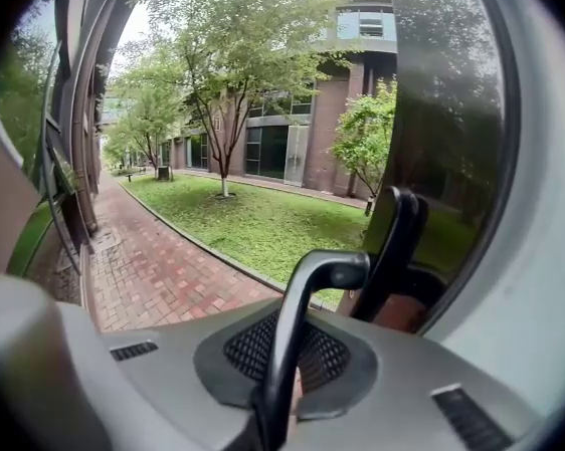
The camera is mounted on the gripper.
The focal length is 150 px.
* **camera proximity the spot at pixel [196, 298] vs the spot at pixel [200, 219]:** the spot at pixel [196, 298]
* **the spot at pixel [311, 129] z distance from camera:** 17.7 feet
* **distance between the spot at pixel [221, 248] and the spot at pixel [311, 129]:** 18.9 feet
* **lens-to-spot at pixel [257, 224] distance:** 9.1 feet
